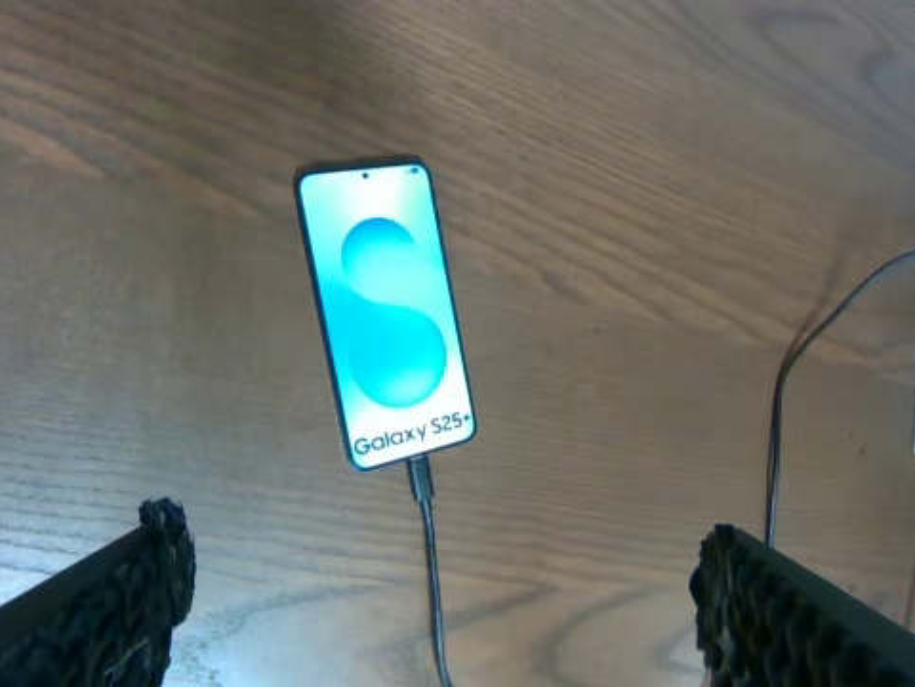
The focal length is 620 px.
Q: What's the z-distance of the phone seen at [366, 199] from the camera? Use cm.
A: 32.5 cm
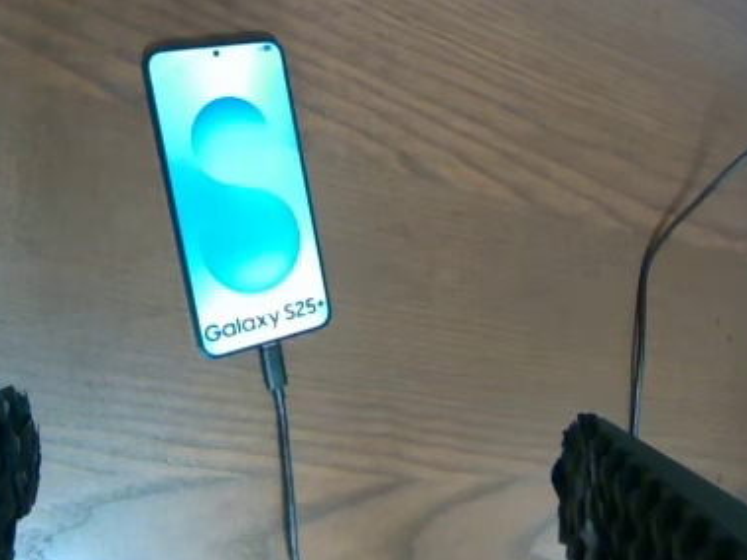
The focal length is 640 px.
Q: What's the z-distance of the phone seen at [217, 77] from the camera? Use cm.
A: 32.5 cm
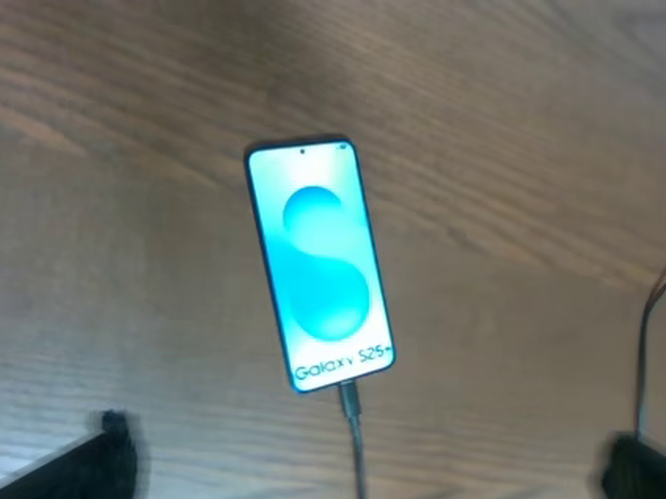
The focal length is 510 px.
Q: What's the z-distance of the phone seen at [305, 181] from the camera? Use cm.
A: 32.7 cm
